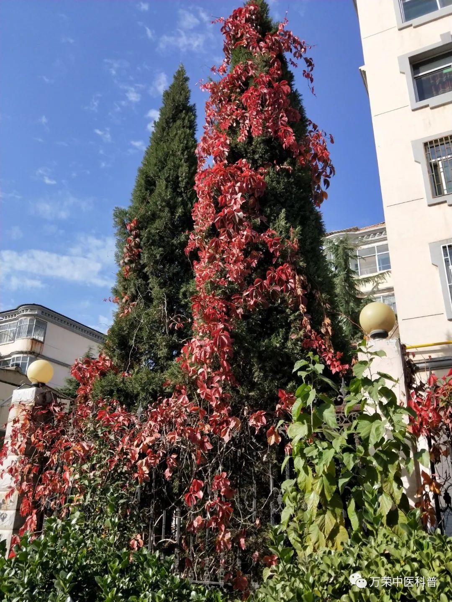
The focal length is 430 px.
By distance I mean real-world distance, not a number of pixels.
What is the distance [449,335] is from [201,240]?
5.35 meters

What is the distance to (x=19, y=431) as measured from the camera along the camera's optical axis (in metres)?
4.85

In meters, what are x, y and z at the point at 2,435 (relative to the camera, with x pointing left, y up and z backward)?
(3.68, -2.21, -7.15)

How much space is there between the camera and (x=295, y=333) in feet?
13.5

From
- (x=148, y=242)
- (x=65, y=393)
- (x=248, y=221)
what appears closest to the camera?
(x=248, y=221)

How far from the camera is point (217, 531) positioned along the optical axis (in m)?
3.52

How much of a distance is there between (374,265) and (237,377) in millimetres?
19673

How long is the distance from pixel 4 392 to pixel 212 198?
832 centimetres

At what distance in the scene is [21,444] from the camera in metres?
4.77

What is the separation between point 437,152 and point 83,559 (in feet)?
31.0

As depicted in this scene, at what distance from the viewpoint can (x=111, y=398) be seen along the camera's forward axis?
469 cm

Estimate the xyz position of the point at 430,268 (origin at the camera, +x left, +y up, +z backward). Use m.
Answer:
(-3.85, 0.62, -8.21)

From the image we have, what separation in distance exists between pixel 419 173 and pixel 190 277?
19.6ft

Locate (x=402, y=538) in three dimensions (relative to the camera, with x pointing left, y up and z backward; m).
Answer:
(-0.89, -1.20, -2.20)

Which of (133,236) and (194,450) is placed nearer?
(194,450)

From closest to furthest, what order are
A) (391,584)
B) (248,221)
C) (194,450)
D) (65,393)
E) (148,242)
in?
(391,584), (194,450), (248,221), (148,242), (65,393)

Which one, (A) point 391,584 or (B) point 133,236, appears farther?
(B) point 133,236

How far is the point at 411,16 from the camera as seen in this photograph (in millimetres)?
10133

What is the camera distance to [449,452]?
11.1 ft

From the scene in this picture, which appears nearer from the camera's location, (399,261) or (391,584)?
(391,584)

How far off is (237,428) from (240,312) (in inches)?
42.0

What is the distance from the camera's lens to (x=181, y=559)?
370cm

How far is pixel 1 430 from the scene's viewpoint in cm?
646
